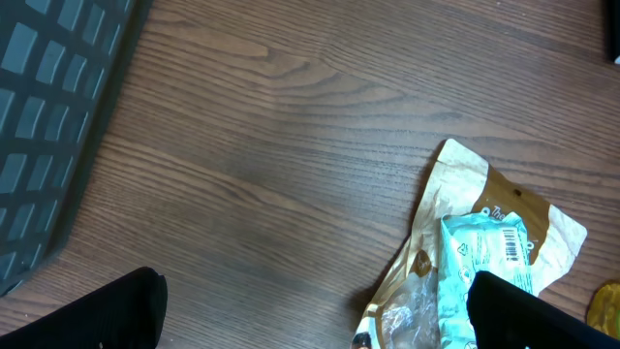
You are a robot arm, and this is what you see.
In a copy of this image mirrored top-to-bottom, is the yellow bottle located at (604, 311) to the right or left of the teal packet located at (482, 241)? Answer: right
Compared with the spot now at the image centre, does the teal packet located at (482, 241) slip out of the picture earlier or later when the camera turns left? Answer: earlier
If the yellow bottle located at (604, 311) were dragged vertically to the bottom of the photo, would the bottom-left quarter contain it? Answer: no
